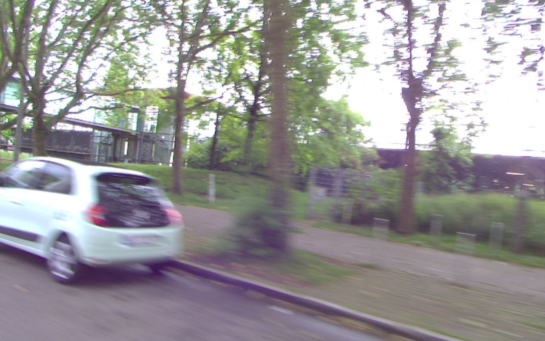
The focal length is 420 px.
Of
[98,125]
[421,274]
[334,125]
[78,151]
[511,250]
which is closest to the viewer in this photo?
[421,274]

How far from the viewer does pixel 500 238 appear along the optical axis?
12.7 m

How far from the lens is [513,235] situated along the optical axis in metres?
13.2

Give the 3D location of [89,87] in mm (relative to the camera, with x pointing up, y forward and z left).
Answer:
(6115, 33858, 14068)

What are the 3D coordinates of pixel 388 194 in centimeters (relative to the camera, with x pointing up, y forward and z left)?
(-83, 1471, -420)

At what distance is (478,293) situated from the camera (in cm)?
663

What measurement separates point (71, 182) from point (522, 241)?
443 inches

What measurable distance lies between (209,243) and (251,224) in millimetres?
2172

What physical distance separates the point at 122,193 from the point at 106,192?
4.82 feet

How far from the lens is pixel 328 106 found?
24.6 meters

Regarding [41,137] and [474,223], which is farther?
[41,137]

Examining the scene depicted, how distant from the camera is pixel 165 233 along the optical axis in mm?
6118

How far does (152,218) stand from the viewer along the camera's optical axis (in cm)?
594

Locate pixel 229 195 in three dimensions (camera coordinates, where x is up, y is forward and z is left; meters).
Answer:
(-1.17, 20.32, 2.05)

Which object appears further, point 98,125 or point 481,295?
point 98,125

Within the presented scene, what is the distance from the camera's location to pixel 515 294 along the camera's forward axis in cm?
674

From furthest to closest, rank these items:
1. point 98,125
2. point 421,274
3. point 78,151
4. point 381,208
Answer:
point 78,151
point 98,125
point 381,208
point 421,274

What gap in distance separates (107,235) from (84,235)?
26 centimetres

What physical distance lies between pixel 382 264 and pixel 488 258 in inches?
155

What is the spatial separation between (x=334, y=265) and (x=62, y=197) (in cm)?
464

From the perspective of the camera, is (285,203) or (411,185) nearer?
(285,203)

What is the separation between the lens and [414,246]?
11.4 metres

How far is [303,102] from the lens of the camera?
2276 cm
